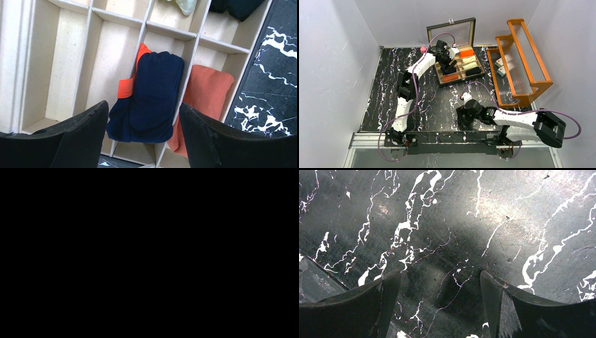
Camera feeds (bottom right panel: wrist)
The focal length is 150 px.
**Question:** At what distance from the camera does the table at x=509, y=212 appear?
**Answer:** 140 mm

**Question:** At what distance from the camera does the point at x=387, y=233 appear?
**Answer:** 165 mm

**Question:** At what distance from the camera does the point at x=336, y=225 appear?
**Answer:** 175 mm

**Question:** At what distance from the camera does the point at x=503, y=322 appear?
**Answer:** 89 mm

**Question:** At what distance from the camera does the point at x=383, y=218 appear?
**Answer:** 163 mm

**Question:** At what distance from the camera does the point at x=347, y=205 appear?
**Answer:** 168 mm

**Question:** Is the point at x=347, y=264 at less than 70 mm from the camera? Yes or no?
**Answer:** no

